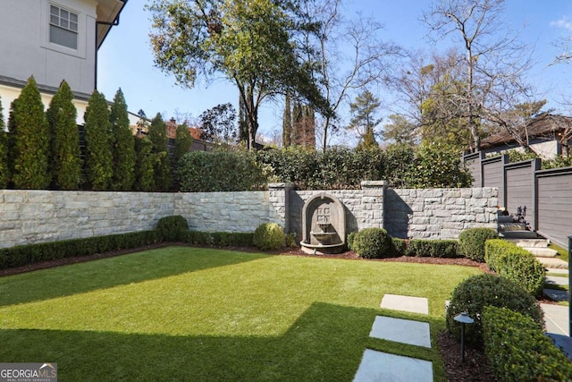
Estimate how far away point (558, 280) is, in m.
4.809
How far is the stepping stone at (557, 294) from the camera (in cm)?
423.4
